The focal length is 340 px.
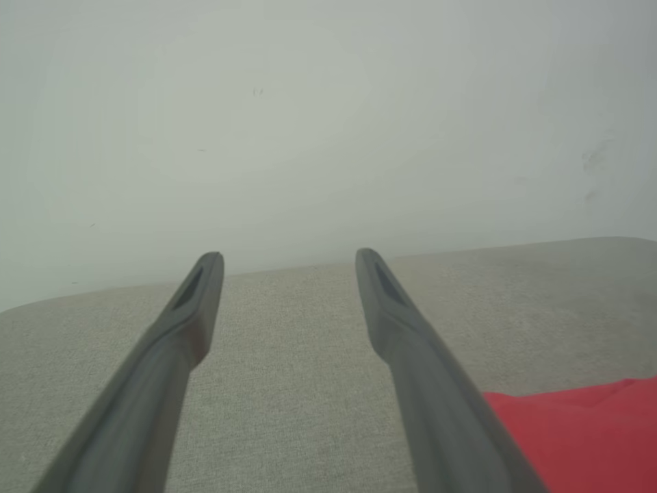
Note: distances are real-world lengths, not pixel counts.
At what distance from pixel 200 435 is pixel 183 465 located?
2.4cm

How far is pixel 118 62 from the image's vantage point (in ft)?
1.581

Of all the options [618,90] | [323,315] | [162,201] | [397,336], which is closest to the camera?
[397,336]

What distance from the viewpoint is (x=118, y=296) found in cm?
43.7

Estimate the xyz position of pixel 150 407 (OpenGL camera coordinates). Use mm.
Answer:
(-34, -31, -62)

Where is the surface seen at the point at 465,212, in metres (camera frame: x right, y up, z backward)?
(0.294, 0.074, -0.741)

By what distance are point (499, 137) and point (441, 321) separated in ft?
1.616

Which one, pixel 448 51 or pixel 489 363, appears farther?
pixel 448 51

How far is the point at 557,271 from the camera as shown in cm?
47.4

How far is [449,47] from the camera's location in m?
0.590

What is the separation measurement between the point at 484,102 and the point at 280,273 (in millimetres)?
511

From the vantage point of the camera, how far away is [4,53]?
0.440 metres

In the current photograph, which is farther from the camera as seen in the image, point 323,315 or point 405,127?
point 405,127

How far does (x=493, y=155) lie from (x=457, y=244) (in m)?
0.201

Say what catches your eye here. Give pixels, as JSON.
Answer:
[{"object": "garment", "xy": [614, 437]}]

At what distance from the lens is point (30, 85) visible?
465mm

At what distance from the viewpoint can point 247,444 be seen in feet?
0.785

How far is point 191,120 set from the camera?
539 millimetres
